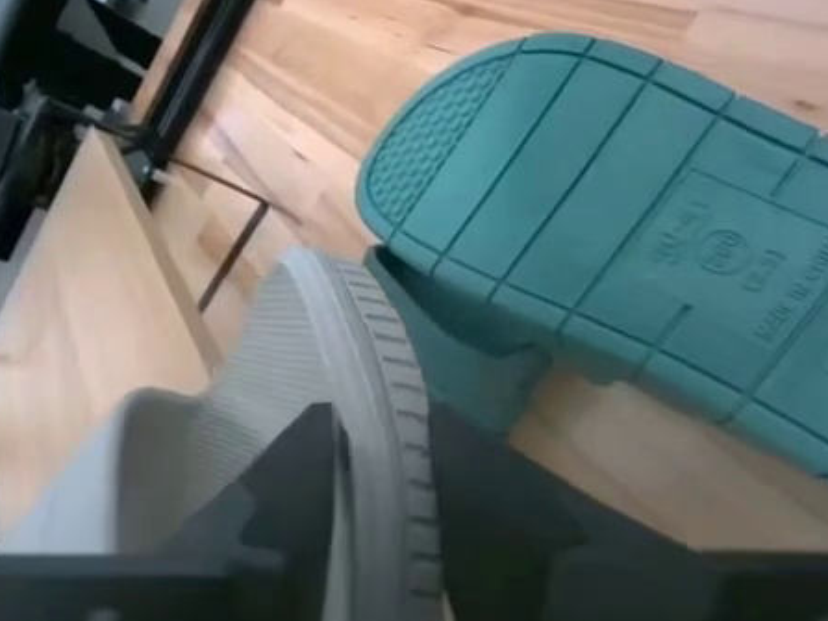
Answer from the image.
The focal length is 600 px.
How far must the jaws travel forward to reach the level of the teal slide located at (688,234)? 0.085 m forward.
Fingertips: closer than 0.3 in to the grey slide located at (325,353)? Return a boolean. false
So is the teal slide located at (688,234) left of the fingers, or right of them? My answer: right.
